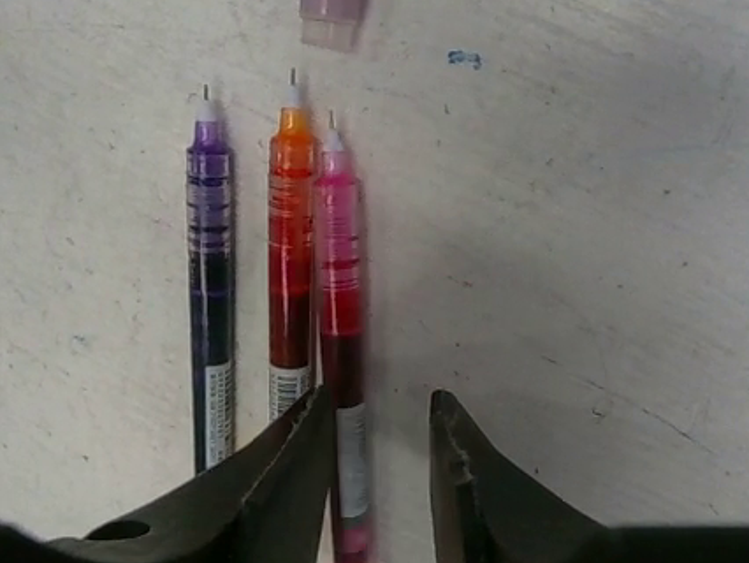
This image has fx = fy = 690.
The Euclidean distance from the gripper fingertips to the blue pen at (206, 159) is 66 mm.
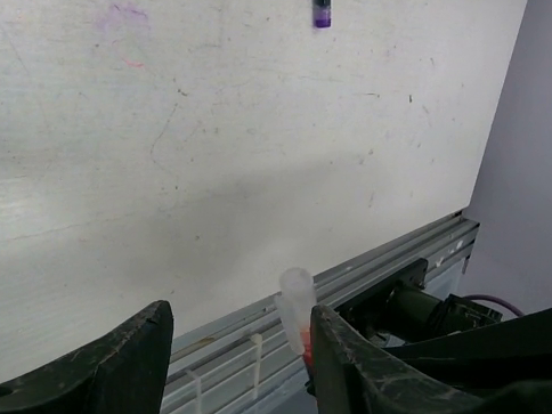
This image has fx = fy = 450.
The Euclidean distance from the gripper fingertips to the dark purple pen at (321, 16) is 228 mm.
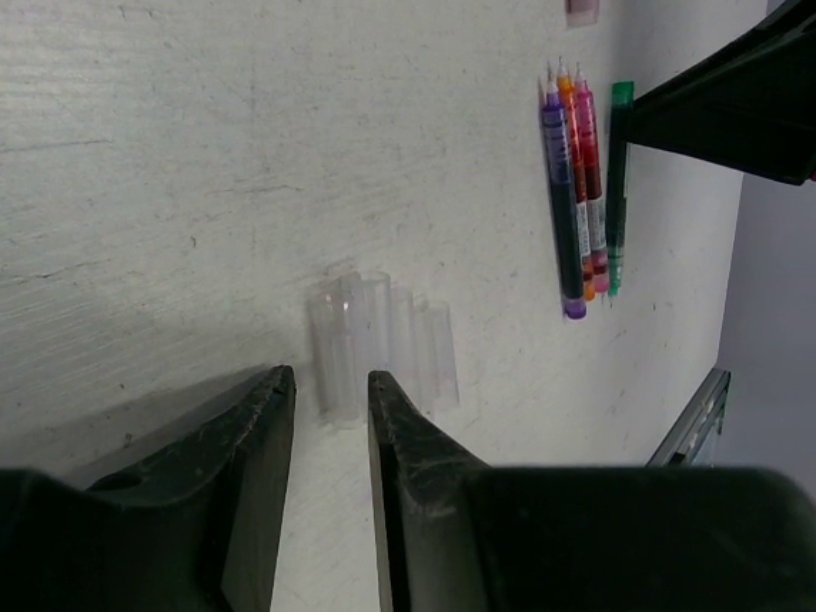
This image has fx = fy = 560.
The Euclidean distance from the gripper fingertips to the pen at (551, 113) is 158 mm.
